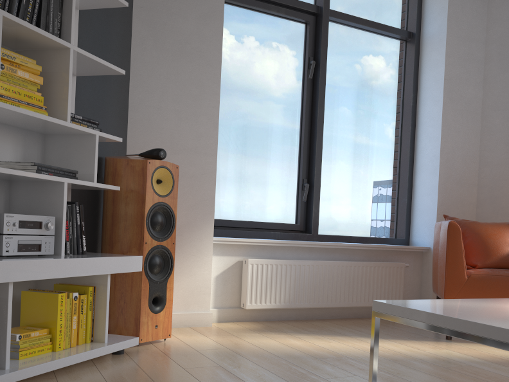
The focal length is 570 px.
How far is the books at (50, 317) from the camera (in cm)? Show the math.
Endpoints: (53, 290), (53, 351)
True span: about 27.5 cm
Span in the image = 351 - 290 = 61 px
Depth = focal length * true span / span in the image = 570 * 27.5 / 61 = 257.0 cm
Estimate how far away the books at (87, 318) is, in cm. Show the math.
Endpoints: (77, 284), (77, 344)
True span: about 29.0 cm
Span in the image = 344 - 284 = 60 px
Depth = focal length * true span / span in the image = 570 * 29.0 / 60 = 275.5 cm
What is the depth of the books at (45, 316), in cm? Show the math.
Endpoints: (53, 291), (53, 351)
True span: about 26.9 cm
Span in the image = 351 - 291 = 60 px
Depth = focal length * true span / span in the image = 570 * 26.9 / 60 = 255.6 cm
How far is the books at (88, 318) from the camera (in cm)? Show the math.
Endpoints: (77, 284), (77, 344)
True span: about 29.2 cm
Span in the image = 344 - 284 = 60 px
Depth = focal length * true span / span in the image = 570 * 29.2 / 60 = 277.4 cm
